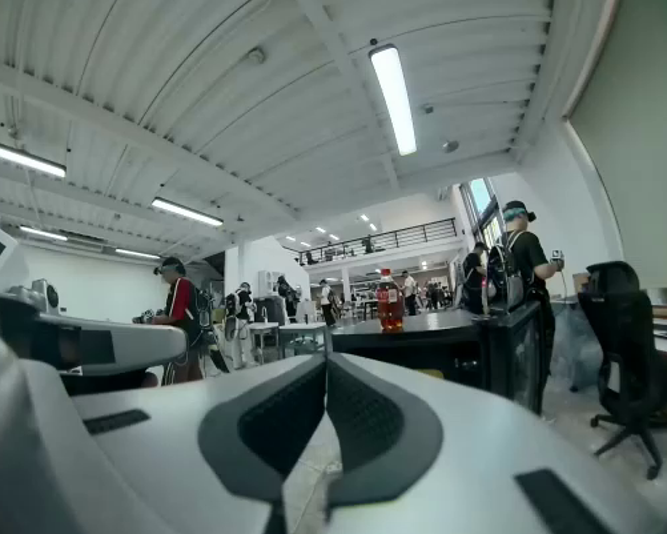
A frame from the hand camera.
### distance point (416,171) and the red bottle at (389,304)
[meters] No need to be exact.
around 2.9 m

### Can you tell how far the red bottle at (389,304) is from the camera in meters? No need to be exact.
around 0.5 m

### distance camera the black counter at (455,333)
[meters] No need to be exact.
around 0.4 m

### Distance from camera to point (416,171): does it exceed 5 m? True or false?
false

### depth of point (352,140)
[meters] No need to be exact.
around 2.0 m

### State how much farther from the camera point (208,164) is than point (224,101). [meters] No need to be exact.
around 0.7 m

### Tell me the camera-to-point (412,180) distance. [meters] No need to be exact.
around 2.7 m

